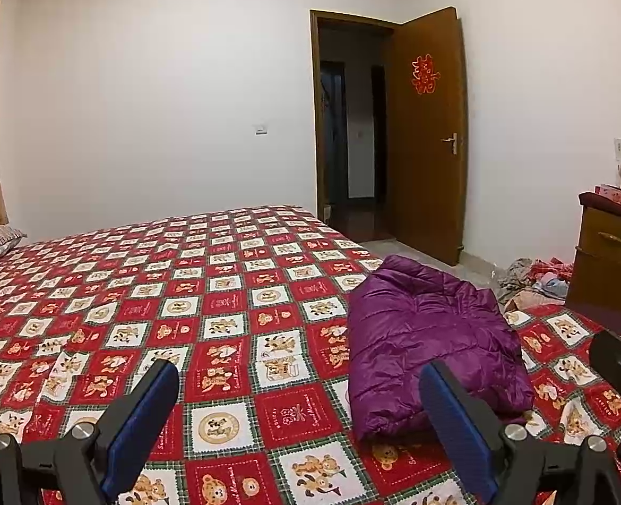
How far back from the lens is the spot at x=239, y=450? Close to 0.34 m.
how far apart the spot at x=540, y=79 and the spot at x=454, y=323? It comes to 1.79 m.
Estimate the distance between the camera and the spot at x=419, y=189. Depth: 2.58 m.
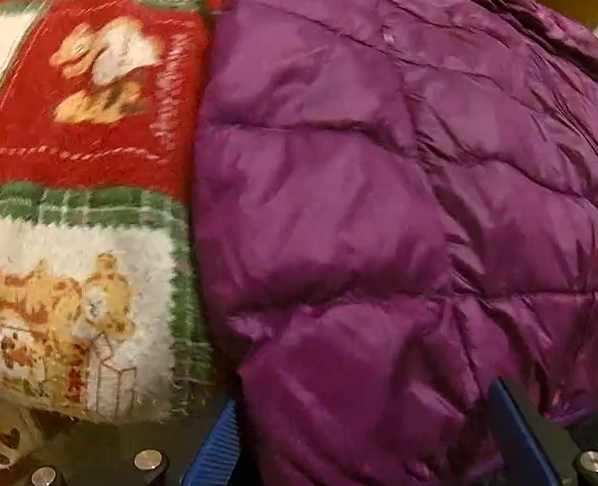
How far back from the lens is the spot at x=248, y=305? Close to 0.11 m.
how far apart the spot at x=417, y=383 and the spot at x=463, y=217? It comes to 0.06 m.
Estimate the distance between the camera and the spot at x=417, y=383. Depth: 0.11 m.
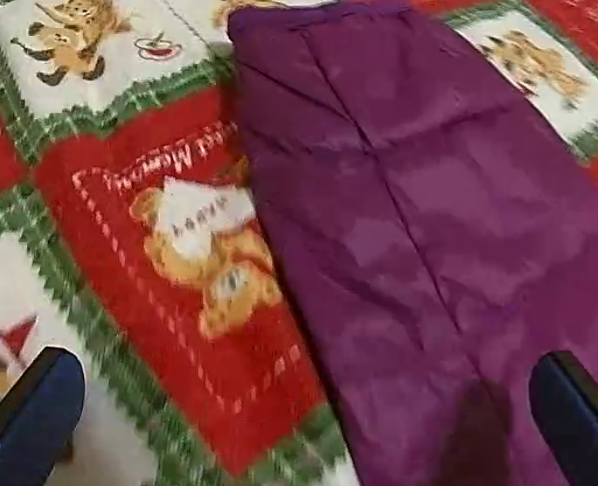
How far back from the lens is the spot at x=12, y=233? Close to 0.12 m.
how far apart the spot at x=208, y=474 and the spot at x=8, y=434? It comes to 0.04 m.
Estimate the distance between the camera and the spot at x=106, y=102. Depth: 0.15 m.
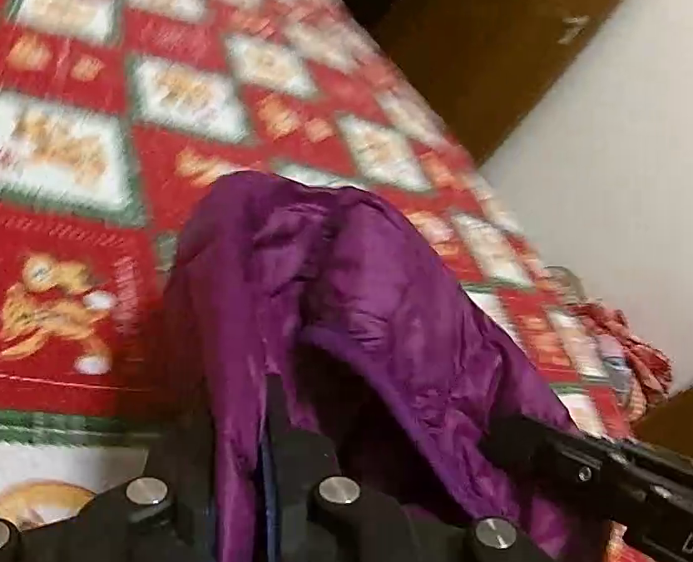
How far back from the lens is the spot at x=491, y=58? Close to 1.91 m.
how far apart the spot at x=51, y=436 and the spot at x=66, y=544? It comes to 0.10 m.
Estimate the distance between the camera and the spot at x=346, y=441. Depth: 0.16 m.
